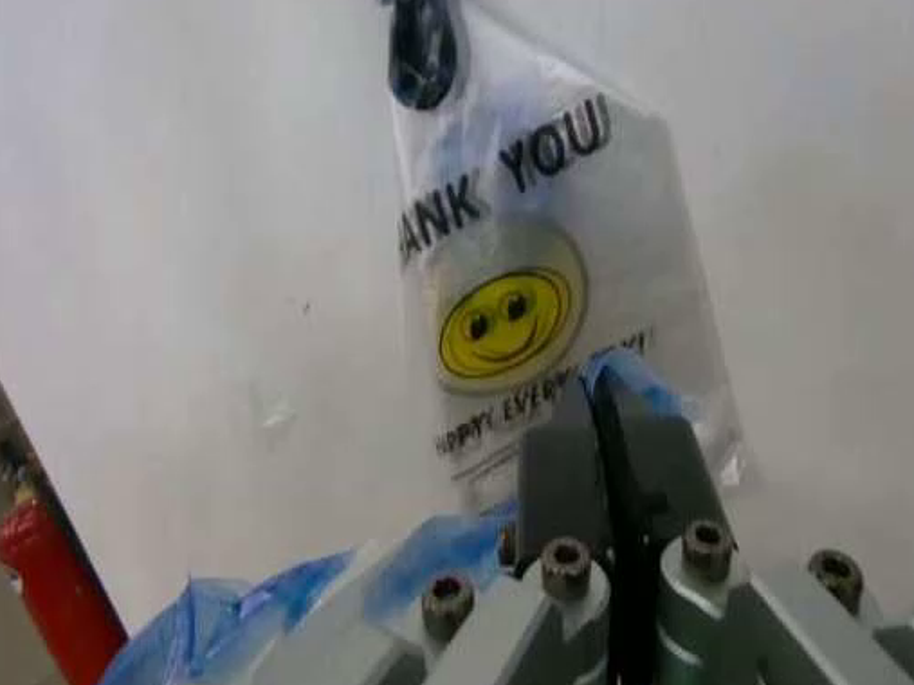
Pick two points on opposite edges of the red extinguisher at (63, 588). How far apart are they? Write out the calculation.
Real span ~ 10.7 cm
Opposite edges: (28, 607), (93, 572)
Span in pixels = sqrt((93 - 28)**2 + (607 - 572)**2) = 74 px
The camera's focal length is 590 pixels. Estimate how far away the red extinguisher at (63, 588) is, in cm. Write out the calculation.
Distance from the camera = focal length * real span / span in pixels = 590 * 10.7 / 74 = 85.3 cm
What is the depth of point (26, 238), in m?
0.710
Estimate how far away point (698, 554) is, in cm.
9.0
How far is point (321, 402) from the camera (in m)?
0.633
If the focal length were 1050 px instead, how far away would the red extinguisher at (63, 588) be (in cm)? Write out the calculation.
Distance from the camera = focal length * real span / span in pixels = 1050 * 10.7 / 74 = 151.8 cm
